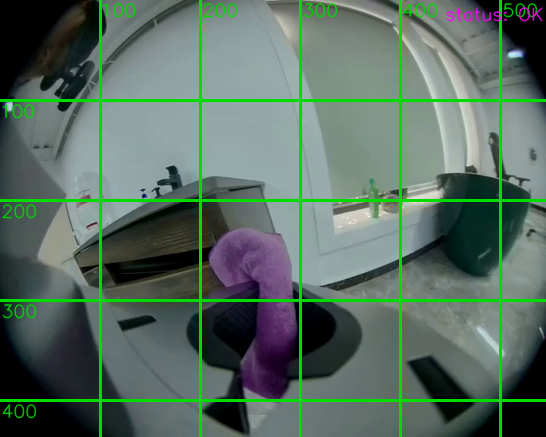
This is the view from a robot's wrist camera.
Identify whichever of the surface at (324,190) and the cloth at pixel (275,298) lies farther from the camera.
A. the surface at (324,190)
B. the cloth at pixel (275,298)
A. the surface at (324,190)

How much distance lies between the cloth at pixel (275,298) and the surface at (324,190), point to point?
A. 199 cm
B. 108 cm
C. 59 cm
C. 59 cm

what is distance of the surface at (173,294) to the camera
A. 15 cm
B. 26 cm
A. 15 cm

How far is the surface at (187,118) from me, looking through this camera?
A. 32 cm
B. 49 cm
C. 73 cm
B. 49 cm

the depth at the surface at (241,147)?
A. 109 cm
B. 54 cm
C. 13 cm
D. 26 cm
B. 54 cm

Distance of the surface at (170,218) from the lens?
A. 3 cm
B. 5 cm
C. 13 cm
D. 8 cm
C. 13 cm

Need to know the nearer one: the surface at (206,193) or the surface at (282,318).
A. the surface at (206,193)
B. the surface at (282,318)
B. the surface at (282,318)

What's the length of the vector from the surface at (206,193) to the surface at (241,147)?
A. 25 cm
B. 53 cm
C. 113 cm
B. 53 cm

